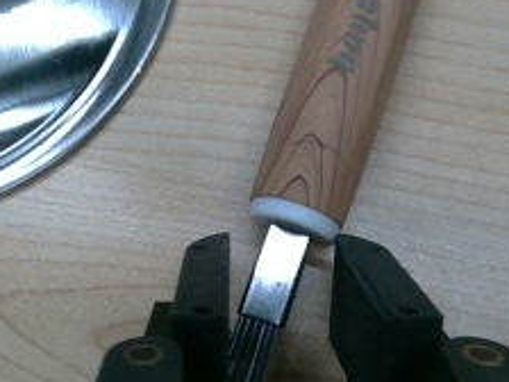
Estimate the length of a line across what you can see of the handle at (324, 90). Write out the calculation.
Physical span ~ 2.1 cm
Edge pixels: (291, 79), (381, 110)
Span in pixels = sqrt((381 - 291)**2 + (110 - 79)**2) = 95 px
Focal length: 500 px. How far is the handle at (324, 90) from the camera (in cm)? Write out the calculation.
Depth = focal length * physical span / span in pixels = 500 * 2.1 / 95 = 11.1 cm
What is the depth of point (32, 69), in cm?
13.0
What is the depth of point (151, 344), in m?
0.07
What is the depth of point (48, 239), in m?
0.13
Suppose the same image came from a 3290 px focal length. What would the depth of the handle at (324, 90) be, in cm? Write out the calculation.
Depth = focal length * physical span / span in pixels = 3290 * 2.1 / 95 = 72.7 cm
